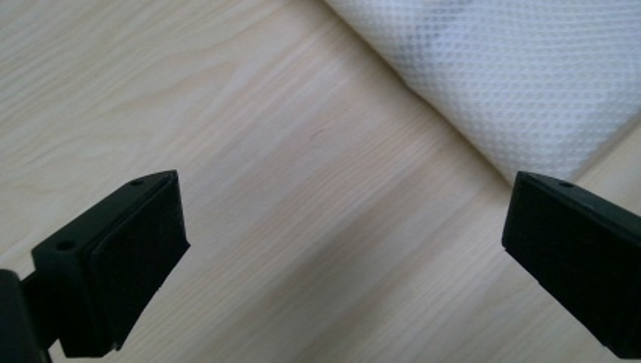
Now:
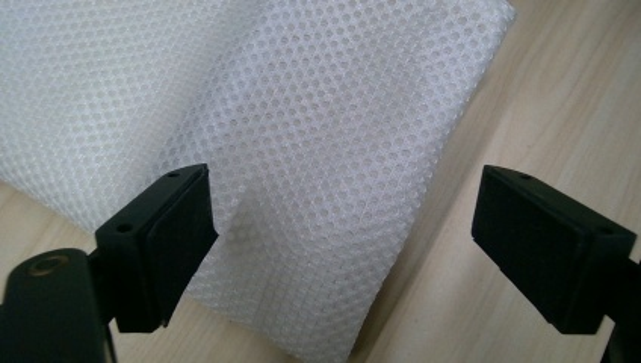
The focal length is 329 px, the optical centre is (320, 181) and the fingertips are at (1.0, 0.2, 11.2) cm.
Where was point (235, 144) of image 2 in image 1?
[494, 9]
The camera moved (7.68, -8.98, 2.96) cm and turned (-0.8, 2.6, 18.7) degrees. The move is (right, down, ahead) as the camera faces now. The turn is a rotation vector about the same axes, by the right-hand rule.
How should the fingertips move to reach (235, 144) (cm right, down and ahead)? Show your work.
Same point in image 1: (494, 9)
Lens distortion: small
Corrected for the turn = (494, 9) rotated by (0.8, -2.6, -18.7) degrees = (413, -38)
Parallax in y = -38 - 144 = -182 px
Pixels from centre = -38 - 181 = -219 px
Depth = (focal length * move down - pixels from centre * move ahead) / parallax = (329 * (-8.98) - (-219) * 2.96) / (-182) = (-2954.42 - (-648.24)) / (-182) = -2306.18 / (-182) = 12.7 cm
Right of the camera = (x - centre x) * depth / focal length = (235 - 320) * 12.7 / 329 = -3.3 cm
Down from the camera = (y - centre y) * depth / focal length = (144 - 181) * 12.7 / 329 = -1.4 cm
Offset = (right, down, depth) - fingertips = (-3.3, -1.4, 12.7) - (1.0, 0.2, 11.2) = (-4.3, -1.6, 1.5) cm
If I closed now, would that point be between the fingertips? no
